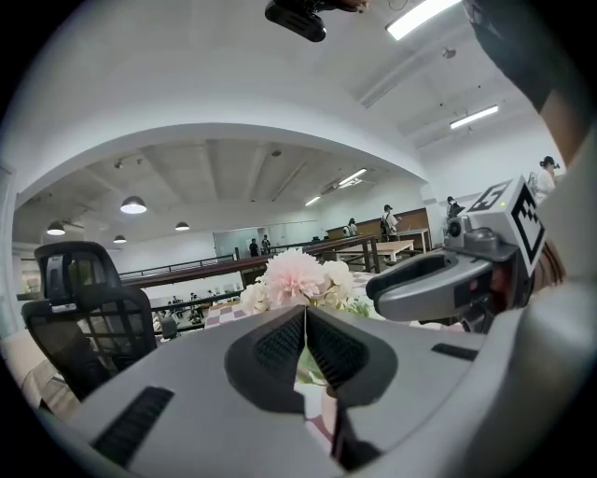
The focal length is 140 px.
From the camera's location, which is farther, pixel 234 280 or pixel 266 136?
pixel 234 280

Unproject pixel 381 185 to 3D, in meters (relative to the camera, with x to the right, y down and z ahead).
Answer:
(3.646, -2.423, 5.755)

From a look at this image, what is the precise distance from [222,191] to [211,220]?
1.31 m

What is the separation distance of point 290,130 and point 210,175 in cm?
340.4

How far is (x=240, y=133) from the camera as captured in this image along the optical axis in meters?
1.14

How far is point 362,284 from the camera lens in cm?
84.7

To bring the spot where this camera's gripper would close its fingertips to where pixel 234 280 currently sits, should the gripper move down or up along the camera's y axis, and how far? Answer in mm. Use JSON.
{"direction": "down", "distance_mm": 1877}

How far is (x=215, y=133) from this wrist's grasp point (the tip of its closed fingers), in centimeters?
160.6

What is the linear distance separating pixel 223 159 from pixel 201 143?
2.729 ft

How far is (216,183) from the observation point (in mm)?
4030

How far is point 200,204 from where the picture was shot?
16.052ft

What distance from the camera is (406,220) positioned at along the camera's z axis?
5.56 metres

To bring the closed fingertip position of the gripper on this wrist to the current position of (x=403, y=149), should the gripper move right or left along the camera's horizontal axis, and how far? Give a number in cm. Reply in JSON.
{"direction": "right", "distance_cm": 277.5}

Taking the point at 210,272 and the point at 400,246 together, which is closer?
the point at 210,272

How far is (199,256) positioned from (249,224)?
2.48 metres

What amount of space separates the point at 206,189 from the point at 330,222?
19.173ft

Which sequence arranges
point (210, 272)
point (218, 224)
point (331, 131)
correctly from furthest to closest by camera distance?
1. point (218, 224)
2. point (331, 131)
3. point (210, 272)

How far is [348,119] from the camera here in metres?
1.82

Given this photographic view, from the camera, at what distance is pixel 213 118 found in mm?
906

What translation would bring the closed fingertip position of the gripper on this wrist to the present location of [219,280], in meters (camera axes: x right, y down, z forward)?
(-3.687, 1.862, 5.556)

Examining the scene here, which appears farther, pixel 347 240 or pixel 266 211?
pixel 266 211

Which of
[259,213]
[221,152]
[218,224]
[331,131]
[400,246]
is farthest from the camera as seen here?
[259,213]

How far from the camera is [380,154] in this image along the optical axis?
2.17 metres

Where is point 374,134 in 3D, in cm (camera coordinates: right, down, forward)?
(141.1, -200.1, 219.2)

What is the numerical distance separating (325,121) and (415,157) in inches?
165.23

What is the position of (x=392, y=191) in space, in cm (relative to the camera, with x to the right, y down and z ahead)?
(405.6, -207.0, 551.6)

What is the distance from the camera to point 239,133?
112.4 centimetres
